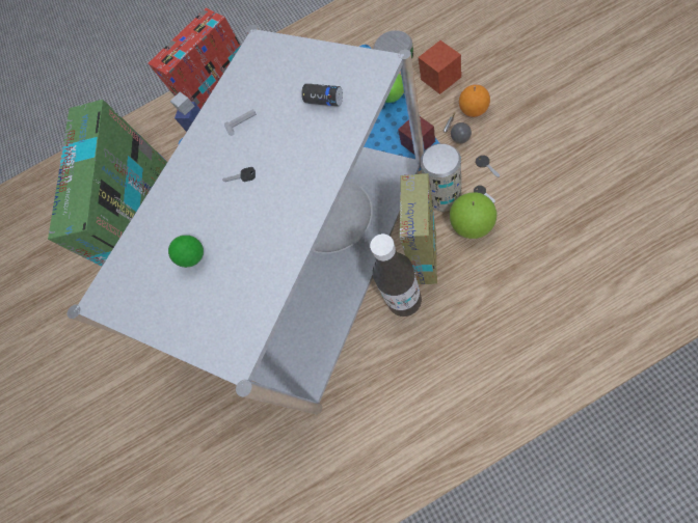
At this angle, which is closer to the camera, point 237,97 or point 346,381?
point 237,97

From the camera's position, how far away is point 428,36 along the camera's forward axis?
999 mm

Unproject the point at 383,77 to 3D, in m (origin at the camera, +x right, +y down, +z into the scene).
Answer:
(0.049, -0.256, 0.628)

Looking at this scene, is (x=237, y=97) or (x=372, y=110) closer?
(x=372, y=110)

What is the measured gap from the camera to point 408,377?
28.66 inches

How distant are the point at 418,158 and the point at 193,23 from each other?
498mm

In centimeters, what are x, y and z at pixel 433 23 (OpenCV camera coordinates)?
(19.1, -53.6, 101.1)

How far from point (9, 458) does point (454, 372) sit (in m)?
0.79

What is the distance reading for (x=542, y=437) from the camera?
53.41 inches

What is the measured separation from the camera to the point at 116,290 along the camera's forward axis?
0.59 metres

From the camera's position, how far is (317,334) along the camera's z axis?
30.77 inches

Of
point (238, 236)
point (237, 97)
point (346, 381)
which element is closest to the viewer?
point (238, 236)

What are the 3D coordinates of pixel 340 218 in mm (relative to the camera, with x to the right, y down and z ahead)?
(-16, -81, 855)

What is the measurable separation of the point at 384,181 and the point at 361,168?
2.22 inches

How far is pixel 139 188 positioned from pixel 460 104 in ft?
1.94

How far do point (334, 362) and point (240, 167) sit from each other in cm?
34.6

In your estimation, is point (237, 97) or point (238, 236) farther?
point (237, 97)

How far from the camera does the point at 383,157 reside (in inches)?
35.03

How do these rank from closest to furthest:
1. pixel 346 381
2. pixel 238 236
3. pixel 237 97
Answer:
pixel 238 236
pixel 237 97
pixel 346 381

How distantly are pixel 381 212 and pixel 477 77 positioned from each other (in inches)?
14.36

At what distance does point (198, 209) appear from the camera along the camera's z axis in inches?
24.15

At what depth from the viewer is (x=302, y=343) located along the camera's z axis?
78.1 centimetres

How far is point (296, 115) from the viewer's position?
637mm
